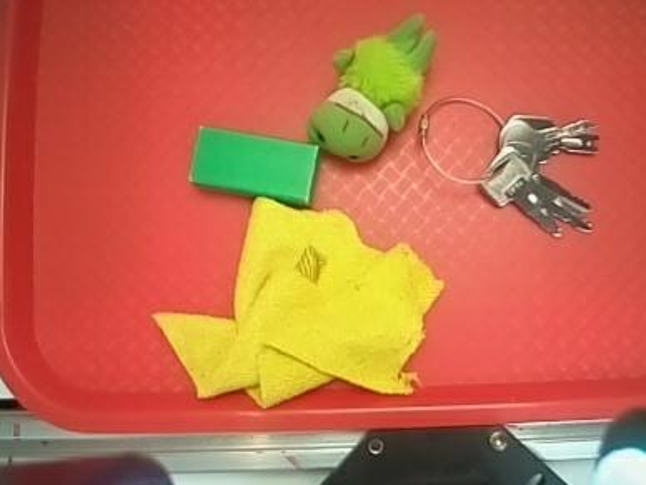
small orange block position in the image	Not in view
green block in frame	Yes
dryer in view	No
